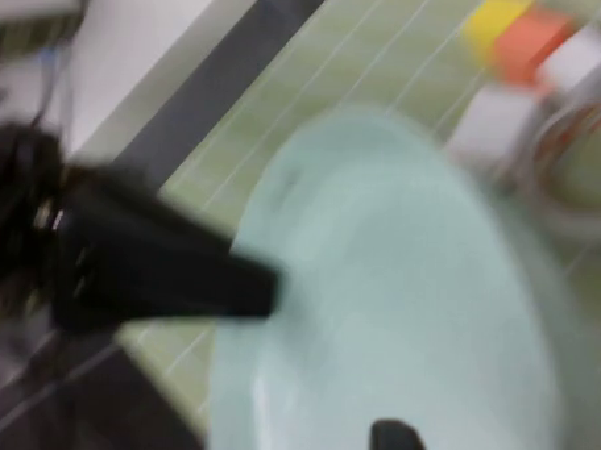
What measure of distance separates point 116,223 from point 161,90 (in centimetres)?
49.5

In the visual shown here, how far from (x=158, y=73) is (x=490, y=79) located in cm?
32.5

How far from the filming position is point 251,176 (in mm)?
614

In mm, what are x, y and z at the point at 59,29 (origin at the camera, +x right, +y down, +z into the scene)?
(-92, -74, 308)

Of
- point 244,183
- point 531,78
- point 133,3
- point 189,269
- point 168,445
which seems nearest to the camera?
point 189,269

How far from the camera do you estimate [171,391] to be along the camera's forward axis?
544 millimetres

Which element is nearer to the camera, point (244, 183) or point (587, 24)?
point (587, 24)

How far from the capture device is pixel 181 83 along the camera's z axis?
743 mm

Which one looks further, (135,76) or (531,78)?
(135,76)

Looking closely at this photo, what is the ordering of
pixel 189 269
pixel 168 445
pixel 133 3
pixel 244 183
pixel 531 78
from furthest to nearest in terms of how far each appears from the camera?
pixel 168 445
pixel 133 3
pixel 244 183
pixel 531 78
pixel 189 269

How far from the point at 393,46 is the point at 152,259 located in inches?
15.06

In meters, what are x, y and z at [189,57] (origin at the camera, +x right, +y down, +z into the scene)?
(-0.102, -0.153, 0.737)

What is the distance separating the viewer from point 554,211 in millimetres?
445

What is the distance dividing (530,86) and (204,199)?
0.267 metres

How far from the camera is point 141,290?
0.266 meters

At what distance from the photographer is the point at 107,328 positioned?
10.72 inches

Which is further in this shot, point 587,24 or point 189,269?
point 587,24

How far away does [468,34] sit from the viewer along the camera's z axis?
52.7cm

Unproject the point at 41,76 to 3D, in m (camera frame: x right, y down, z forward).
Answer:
(-0.268, -0.153, 0.833)

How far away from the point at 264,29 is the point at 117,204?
55.4 centimetres

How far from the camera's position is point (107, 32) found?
81.6 centimetres

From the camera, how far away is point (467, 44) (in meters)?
0.554

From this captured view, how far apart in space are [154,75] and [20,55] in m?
0.440
